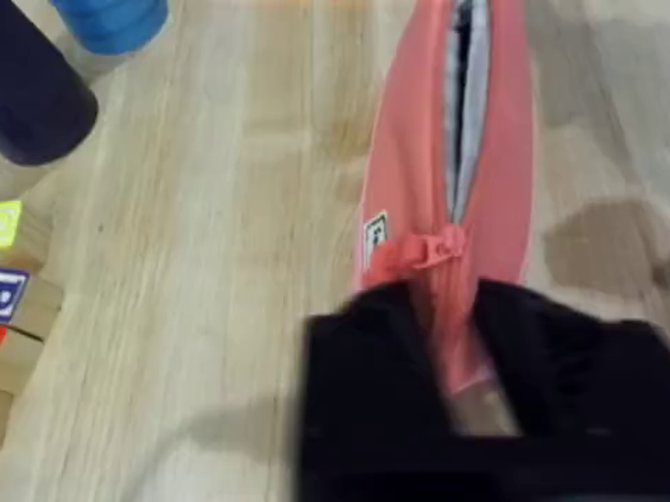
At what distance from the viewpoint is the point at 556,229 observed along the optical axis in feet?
0.912

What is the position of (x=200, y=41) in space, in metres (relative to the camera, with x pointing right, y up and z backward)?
(-0.099, 0.154, -0.373)

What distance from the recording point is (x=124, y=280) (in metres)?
0.295

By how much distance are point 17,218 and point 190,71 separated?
0.153 metres

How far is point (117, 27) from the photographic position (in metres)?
0.360

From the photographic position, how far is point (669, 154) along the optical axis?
0.290 metres

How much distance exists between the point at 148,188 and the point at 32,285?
88mm

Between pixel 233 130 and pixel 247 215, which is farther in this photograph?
pixel 233 130

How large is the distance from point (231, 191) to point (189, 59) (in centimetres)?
12.2

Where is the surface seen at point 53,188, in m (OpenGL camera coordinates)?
(-0.185, 0.041, -0.330)

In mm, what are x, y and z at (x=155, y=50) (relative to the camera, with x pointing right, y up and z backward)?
(-133, 148, -374)

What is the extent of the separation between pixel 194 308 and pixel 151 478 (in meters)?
0.088

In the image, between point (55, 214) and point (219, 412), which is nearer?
point (219, 412)

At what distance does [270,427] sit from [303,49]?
0.253 meters

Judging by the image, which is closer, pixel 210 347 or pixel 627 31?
pixel 210 347

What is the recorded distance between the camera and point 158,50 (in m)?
0.374

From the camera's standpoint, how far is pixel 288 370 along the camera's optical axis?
26.3 centimetres

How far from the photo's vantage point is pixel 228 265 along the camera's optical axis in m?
0.292

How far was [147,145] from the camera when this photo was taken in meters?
0.337

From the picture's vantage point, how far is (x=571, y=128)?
0.304m

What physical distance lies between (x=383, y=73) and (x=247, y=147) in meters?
0.103

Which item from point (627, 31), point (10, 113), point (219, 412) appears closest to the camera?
point (219, 412)

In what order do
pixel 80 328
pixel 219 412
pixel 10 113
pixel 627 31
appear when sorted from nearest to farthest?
pixel 219 412
pixel 80 328
pixel 10 113
pixel 627 31
